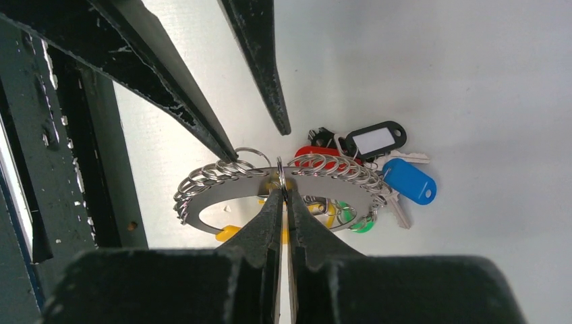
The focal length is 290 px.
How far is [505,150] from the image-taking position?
216 mm

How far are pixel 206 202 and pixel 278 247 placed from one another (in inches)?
3.82

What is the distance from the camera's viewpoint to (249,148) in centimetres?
22.0

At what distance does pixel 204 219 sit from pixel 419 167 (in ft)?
0.564

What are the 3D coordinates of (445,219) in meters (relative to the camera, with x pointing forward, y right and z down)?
(0.228, 0.124, 0.045)

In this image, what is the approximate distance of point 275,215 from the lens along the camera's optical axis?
0.105 metres

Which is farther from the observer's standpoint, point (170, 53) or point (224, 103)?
point (224, 103)

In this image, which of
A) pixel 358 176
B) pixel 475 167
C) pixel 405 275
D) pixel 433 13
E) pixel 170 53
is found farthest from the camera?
pixel 475 167

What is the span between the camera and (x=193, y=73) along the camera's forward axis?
21.0 centimetres

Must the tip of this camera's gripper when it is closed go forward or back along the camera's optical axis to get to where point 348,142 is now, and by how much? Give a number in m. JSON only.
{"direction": "forward", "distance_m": 0.063}

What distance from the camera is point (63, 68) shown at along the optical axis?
0.707ft

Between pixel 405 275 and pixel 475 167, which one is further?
pixel 475 167

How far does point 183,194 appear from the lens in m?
0.161

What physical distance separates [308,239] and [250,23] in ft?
0.217

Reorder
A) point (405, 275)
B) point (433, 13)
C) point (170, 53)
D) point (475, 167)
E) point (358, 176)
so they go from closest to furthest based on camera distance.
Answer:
point (405, 275) < point (170, 53) < point (358, 176) < point (433, 13) < point (475, 167)

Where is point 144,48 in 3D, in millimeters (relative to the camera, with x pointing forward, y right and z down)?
(83, -41, -33)

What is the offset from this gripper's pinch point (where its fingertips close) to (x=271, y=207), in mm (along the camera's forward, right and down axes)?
(-36, -5, 1)

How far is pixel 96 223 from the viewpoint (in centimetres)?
23.5

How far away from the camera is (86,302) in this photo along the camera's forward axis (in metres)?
0.030

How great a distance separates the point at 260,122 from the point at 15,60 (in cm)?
18.3

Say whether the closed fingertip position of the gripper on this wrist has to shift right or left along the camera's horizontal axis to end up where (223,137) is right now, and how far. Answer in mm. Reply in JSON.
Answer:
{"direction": "left", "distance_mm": 26}

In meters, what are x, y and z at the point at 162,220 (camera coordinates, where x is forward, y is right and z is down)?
(0.234, -0.103, 0.047)

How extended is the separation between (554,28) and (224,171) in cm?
24.2

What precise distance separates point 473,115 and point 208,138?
19.6 cm

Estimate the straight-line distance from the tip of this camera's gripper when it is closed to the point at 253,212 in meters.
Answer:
0.088

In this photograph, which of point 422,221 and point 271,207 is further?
point 422,221

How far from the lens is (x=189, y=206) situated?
165mm
